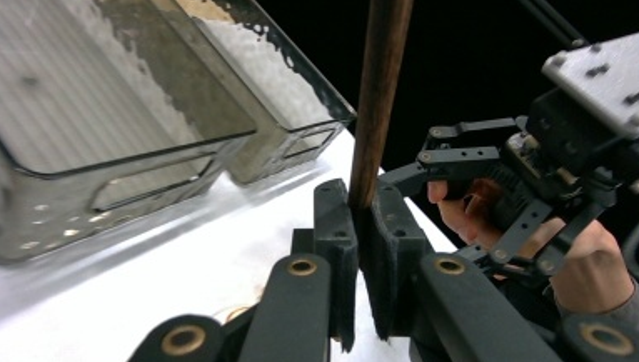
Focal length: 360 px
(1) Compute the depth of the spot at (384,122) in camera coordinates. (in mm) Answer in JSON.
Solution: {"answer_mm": 78}
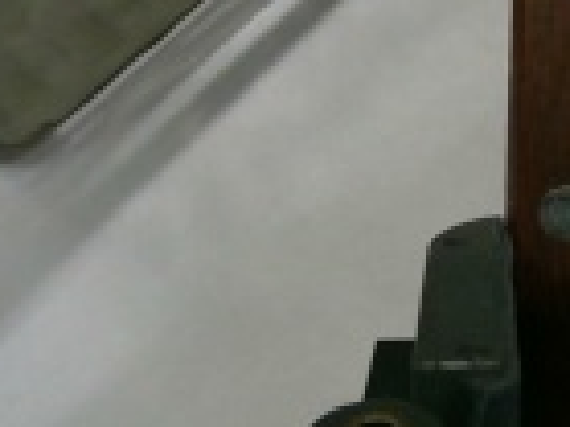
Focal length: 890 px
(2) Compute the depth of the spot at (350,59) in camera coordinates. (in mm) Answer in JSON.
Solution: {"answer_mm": 217}
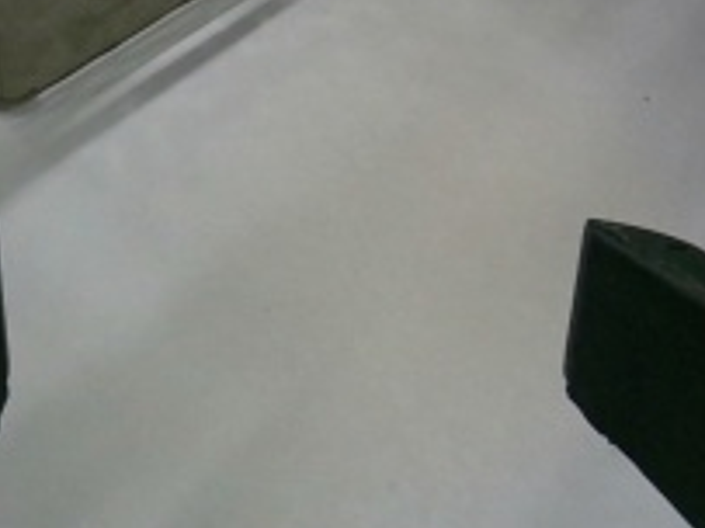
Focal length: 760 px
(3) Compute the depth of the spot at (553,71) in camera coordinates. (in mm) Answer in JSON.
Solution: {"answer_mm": 297}
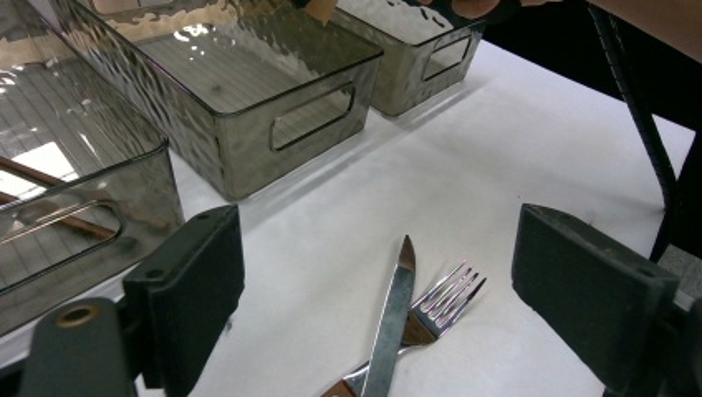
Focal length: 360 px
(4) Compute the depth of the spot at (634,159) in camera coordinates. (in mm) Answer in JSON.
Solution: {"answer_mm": 377}
